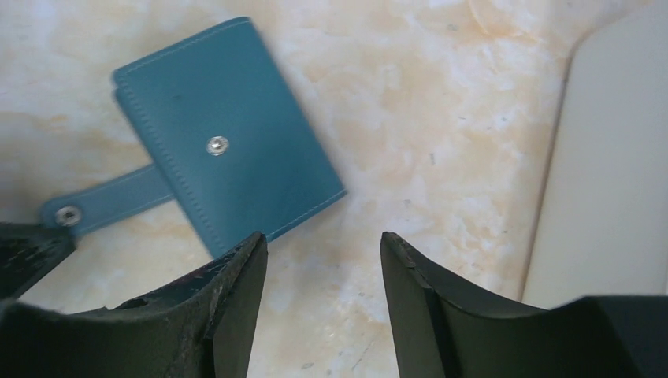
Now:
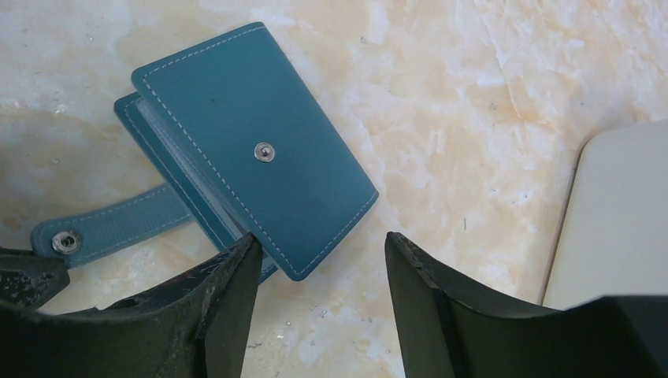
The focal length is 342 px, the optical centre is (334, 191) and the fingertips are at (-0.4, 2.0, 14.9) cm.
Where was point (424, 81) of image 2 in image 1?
[365, 14]
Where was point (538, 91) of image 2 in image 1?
[508, 1]
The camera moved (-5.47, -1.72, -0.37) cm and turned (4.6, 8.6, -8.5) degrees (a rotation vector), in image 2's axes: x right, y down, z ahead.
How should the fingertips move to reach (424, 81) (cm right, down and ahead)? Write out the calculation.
Same point in image 1: (365, 14)
Lens distortion: small
With the camera's turn undone = (365, 14) rotated by (-4.6, -8.6, 8.5) degrees = (336, 51)
Disparity in x = 336 - 424 = -88 px
Pixels from centre = 336 - 334 = 2 px
Depth = (focal length · move right - pixels from centre · move ahead) / disparity = (342 · (-5.47) - 2 · (-0.37)) / (-88) = (-1870.74 - (-0.74)) / (-88) = -1870 / (-88) = 21.2 cm
Right of the camera = (x - centre x) · depth / focal length = (424 - 334) · 21.2 / 342 = 5.6 cm
Down from the camera = (y - centre y) · depth / focal length = (81 - 191) · 21.2 / 342 = -6.8 cm
From the fingertips = (right, down, depth) - fingertips = (5.6, -6.8, 21.2) - (-0.4, 2.0, 14.9) = (6.0, -8.8, 6.3) cm
Would closing now pinch that exact spot? no
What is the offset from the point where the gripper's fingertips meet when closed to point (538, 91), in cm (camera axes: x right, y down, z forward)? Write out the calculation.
Same point in image 1: (508, 1)
Lens distortion: small
With the camera's turn undone = (508, 1) rotated by (-4.6, -8.6, 8.5) degrees = (464, 67)
Disparity in x = 464 - 538 = -74 px
Pixels from centre = 464 - 334 = 130 px
Depth = (focal length · move right - pixels from centre · move ahead) / disparity = (342 · (-5.47) - 130 · (-0.37)) / (-74) = (-1870.74 - (-48.1)) / (-74) = -1822.64 / (-74) = 24.6 cm
Right of the camera ≈ 14.9 cm
Down from the camera ≈ -7.3 cm
From the fingertips = (right, down, depth) - fingertips = (14.9, -7.3, 24.6) - (-0.4, 2.0, 14.9) = (15.3, -9.3, 9.7) cm
Would closing now pinch that exact spot? no
